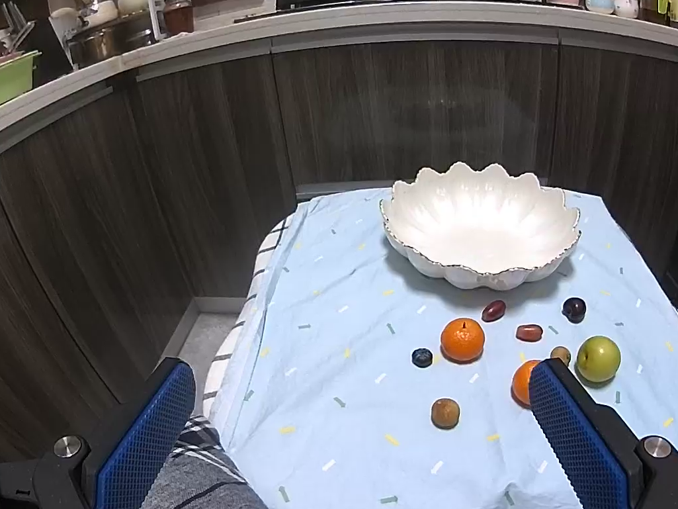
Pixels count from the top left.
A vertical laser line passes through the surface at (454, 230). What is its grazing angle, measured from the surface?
85 degrees
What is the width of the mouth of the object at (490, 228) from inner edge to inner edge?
27.2 centimeters
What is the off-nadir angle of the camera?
55 degrees
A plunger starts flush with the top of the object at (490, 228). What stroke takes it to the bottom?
5.8 centimeters
